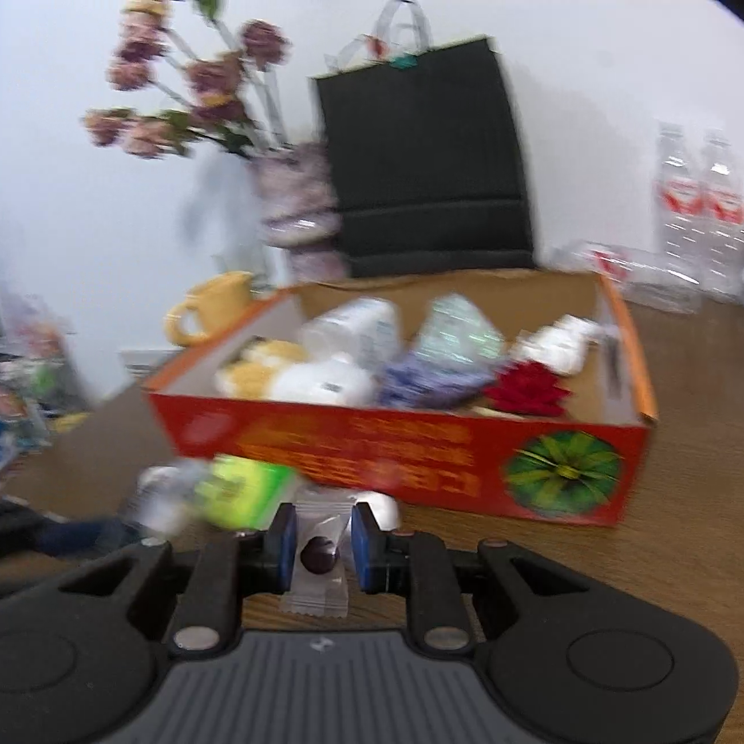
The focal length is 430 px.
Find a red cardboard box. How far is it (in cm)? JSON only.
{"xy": [438, 458], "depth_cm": 21.1}
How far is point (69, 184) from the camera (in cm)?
97.3
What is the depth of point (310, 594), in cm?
12.3
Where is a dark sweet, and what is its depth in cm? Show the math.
Pixel: (319, 558)
Opposite edges: (304, 546), (335, 566)
Size in pixels = sqrt((335 - 304)^2 + (566 - 546)^2) = 37 px
Physical size ≈ 1.1 cm
Distance from the camera = focal length * physical size / size in pixels = 430 * 1.1 / 37 = 12.8 cm
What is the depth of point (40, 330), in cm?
149.7
